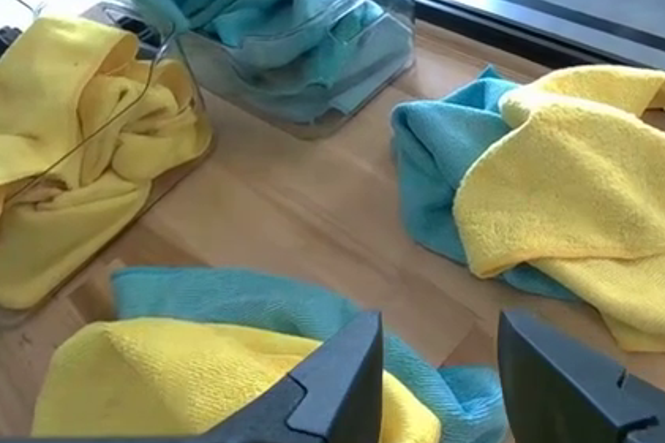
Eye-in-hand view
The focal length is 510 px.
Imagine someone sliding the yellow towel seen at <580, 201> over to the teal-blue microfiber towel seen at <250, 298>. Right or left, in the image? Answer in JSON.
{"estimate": "left"}
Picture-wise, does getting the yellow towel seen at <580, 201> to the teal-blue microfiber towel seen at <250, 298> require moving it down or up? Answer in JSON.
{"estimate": "down"}
